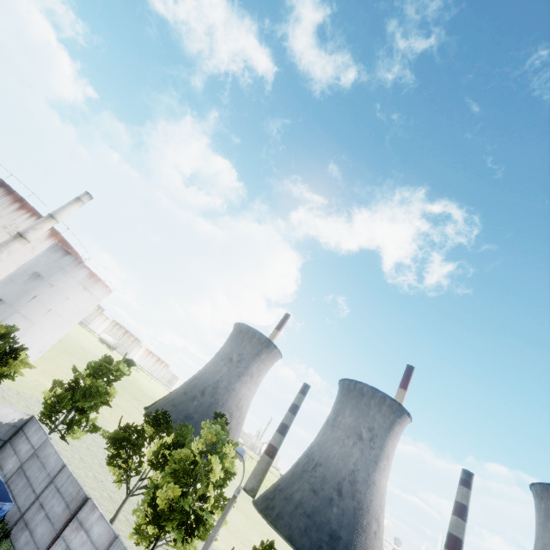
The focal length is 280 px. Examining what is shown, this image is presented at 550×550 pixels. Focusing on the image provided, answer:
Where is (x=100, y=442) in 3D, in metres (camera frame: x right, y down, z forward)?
(-24.01, 23.06, 37.94)

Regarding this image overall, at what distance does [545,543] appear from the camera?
2509 inches

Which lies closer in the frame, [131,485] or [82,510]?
[82,510]

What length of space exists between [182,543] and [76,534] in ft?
18.3

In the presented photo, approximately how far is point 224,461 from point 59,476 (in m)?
9.77

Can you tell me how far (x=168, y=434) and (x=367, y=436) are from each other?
74112mm

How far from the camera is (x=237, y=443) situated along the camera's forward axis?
1855 centimetres

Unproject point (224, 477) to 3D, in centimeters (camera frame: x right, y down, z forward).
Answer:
(-302, 1217, 1653)

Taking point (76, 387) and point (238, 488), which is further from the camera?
point (76, 387)

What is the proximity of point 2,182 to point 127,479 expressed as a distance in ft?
259

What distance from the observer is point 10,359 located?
1983 cm

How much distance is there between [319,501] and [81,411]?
68851 millimetres

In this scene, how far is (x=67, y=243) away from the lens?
76.8m

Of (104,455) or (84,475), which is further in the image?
(104,455)

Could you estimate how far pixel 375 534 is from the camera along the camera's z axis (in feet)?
221

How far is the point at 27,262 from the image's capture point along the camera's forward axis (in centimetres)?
4662

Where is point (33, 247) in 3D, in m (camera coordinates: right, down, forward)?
(-61.58, -7.11, 70.00)

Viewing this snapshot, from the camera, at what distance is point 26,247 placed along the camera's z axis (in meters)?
68.9

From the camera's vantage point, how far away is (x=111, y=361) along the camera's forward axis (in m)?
24.3

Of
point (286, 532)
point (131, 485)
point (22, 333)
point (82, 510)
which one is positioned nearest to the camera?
point (82, 510)

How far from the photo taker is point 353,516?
66.6m

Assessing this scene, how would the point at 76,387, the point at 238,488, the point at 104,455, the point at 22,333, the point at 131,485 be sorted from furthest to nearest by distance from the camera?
the point at 22,333
the point at 104,455
the point at 131,485
the point at 76,387
the point at 238,488

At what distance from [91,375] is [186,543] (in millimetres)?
14191
